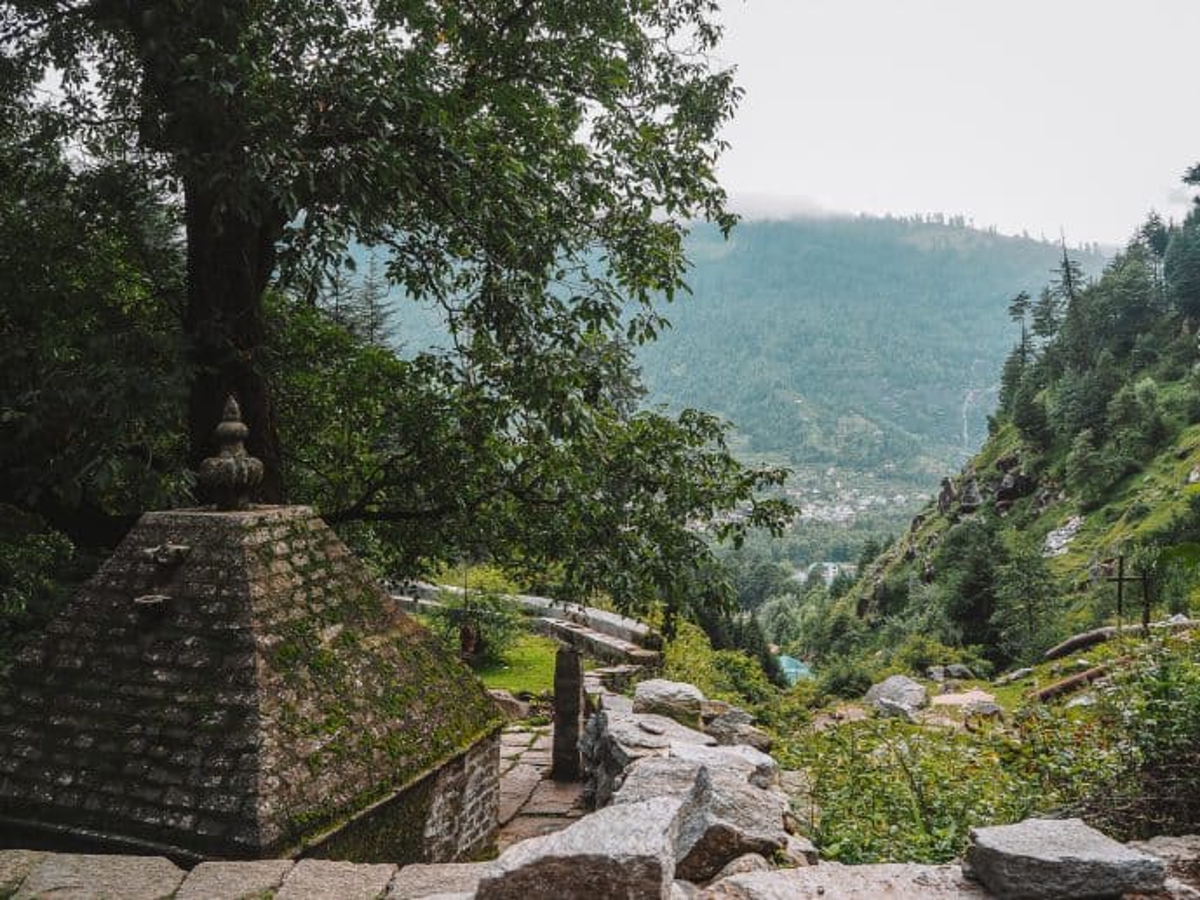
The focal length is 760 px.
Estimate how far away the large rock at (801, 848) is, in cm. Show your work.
Edges: (782, 853), (819, 853)
Actual size ≈ 21.9 cm
Apparent size = 819 − 782 = 37 px
Depth = focal length × actual size ÷ apparent size = 760 × 21.9 ÷ 37 = 449.8 cm
